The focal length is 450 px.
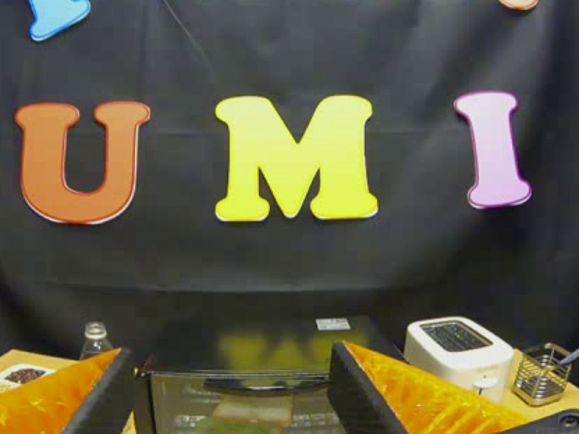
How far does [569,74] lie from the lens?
0.88 meters

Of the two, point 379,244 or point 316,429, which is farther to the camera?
point 379,244

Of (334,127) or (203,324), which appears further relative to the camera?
(334,127)

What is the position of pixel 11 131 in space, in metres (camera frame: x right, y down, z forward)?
(-0.596, -0.195, 0.806)

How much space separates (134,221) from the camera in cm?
85.0

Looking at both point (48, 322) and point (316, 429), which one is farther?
point (48, 322)

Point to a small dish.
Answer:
(17, 376)

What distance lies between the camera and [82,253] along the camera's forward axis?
838mm

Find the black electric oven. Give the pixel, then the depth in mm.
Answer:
(247, 401), 477 mm

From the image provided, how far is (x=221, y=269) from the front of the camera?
874 mm

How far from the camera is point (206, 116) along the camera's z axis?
33.78 inches

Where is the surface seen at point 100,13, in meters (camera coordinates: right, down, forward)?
(-0.408, -0.500, 0.811)

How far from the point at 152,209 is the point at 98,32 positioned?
1.493 ft

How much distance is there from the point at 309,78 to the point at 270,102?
0.334ft

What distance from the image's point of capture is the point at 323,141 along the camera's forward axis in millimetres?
883

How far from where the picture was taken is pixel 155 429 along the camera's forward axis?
1.494 feet

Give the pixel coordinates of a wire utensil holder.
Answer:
(543, 373)

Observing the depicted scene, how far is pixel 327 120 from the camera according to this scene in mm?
881

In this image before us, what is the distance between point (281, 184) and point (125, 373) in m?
0.76

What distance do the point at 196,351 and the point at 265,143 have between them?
50.2 centimetres

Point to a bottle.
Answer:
[93, 340]

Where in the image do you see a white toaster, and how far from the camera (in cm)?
[458,352], 55.6 cm
